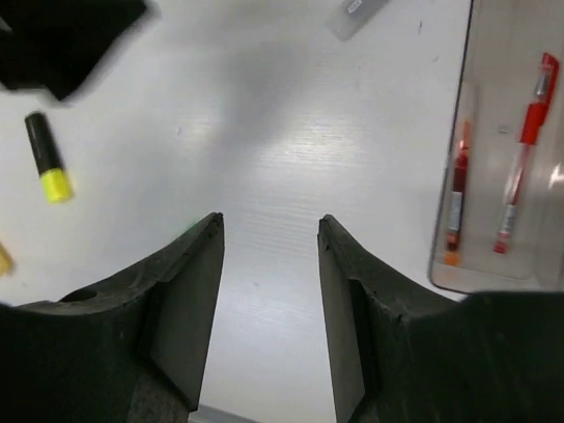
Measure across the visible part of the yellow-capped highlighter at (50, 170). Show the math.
Real size ~ 10.8 cm
Endpoints: (30, 114), (62, 201)
Size in the image = sqrt((62 - 30)**2 + (201 - 114)**2) = 93 px
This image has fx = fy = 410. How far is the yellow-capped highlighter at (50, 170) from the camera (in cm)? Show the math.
Distance = focal length * real size / size in the image = 410 * 10.8 / 93 = 47.6 cm
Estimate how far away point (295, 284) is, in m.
0.37
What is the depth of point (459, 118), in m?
0.32
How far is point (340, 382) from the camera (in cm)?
9.2
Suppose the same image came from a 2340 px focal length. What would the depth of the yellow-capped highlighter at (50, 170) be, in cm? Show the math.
Distance = focal length * real size / size in the image = 2340 * 10.8 / 93 = 271.7 cm
